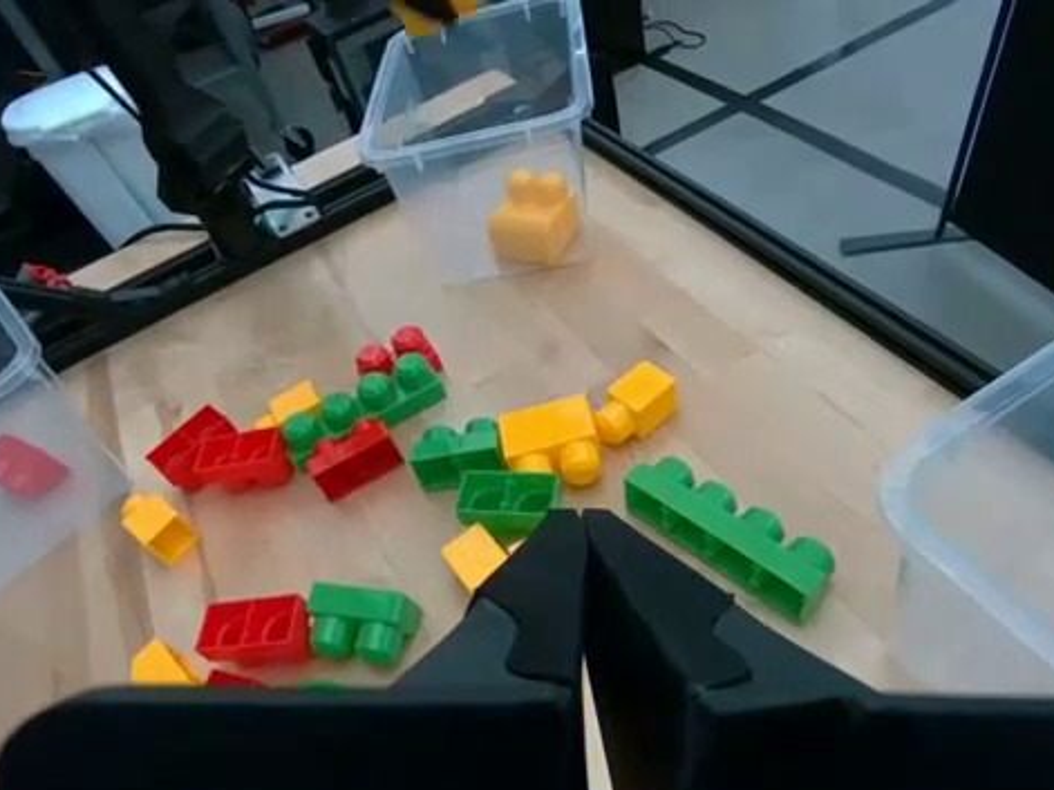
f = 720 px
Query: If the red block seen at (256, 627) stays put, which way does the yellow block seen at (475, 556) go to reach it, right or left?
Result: left
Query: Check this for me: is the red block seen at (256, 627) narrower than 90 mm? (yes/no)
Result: Yes
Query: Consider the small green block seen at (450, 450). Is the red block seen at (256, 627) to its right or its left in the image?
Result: left
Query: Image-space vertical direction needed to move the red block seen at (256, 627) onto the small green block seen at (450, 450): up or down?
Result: up
